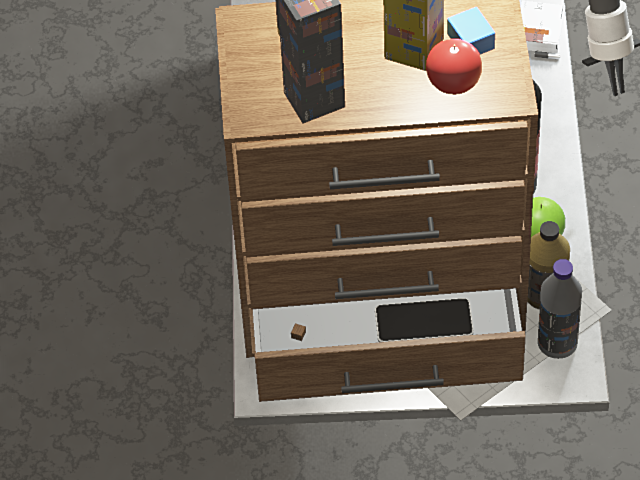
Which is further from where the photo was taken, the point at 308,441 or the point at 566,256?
the point at 308,441

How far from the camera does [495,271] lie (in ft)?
12.790

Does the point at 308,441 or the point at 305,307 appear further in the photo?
the point at 308,441

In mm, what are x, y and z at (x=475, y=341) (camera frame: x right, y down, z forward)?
(240, 157, 3902)

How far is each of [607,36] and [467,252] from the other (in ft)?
1.608

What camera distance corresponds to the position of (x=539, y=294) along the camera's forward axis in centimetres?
406.2

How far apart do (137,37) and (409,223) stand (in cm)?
200.4

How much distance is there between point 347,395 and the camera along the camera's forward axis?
401.2 cm

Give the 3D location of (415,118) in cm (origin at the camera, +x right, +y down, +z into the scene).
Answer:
(13.7, -17.4, 361.9)

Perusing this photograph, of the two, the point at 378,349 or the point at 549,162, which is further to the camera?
the point at 549,162

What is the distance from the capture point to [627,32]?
411.2cm

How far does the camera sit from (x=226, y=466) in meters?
4.989

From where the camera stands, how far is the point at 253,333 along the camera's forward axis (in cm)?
407.5

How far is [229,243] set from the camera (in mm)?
5314

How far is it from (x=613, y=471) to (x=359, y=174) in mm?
1481

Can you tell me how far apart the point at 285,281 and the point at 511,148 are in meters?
0.444

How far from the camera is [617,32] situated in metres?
4.097

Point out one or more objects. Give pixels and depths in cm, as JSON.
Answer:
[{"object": "box", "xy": [312, 56], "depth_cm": 351.4}]
